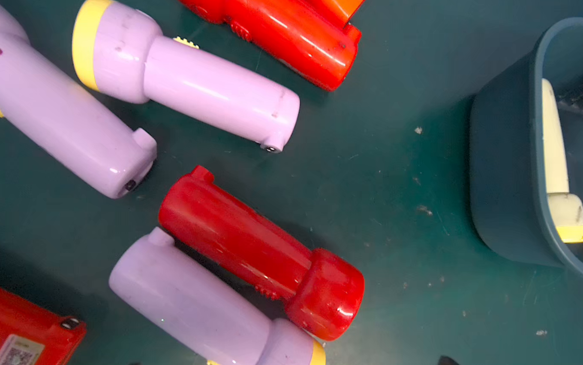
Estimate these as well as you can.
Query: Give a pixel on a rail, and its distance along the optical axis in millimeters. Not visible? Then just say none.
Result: none
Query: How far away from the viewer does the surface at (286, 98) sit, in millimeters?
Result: 173mm
